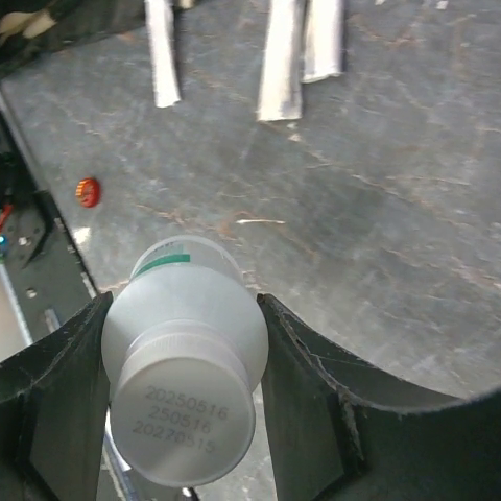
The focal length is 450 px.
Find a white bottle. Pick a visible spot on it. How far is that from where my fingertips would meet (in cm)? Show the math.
Where the fingertips would meet: at (186, 302), depth: about 15.0 cm
White bottle: at (185, 326), depth: about 10.1 cm
Ahead = object depth - fingertip depth = 10.1 - 15.0 = -4.9 cm
Right of the fingertips: about 0.0 cm
Down from the fingertips: about 0.0 cm
Straight-line distance = sqrt(ahead^2 + right^2 + down^2) = sqrt((-4.9)^2 + 0.0^2 + 0.0^2) = 4.9 cm
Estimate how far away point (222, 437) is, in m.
0.093
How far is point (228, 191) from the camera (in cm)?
29.3
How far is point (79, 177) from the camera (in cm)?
41.2
